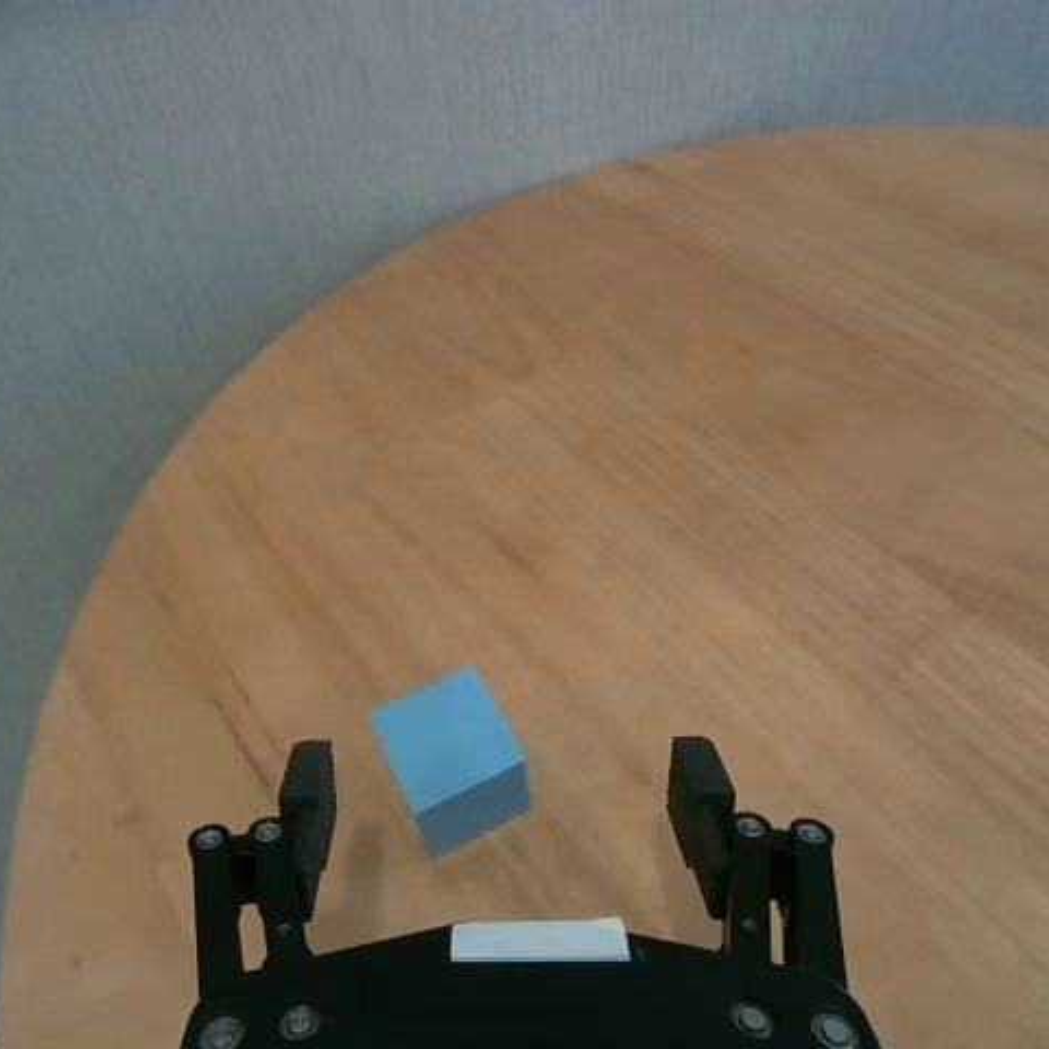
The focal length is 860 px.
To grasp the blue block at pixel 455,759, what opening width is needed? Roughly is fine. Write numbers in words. three centimetres
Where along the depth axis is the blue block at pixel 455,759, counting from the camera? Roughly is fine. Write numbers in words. twenty-one centimetres
